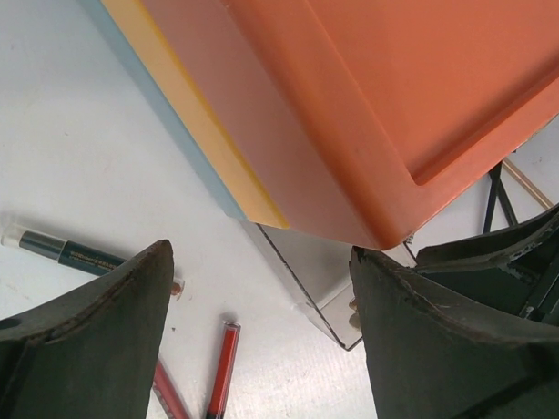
Moving the dark pencil at (x=68, y=250) over to the red pencil at (x=220, y=369) requires a horizontal shift in the frame to the right.
Vertical direction in the photo, the dark pencil at (x=68, y=250) to the red pencil at (x=220, y=369): down.
